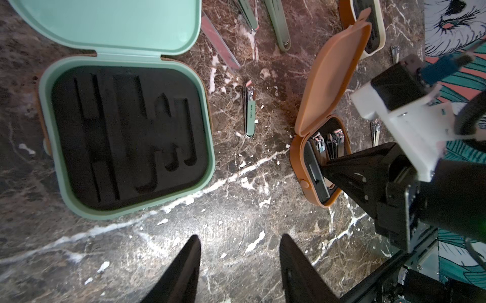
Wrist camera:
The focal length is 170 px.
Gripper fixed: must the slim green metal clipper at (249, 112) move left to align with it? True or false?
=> true
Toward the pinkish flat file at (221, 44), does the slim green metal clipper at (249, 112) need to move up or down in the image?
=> up
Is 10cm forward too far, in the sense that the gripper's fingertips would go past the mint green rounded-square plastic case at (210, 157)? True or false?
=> true
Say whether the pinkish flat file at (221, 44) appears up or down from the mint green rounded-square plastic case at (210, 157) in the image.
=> up
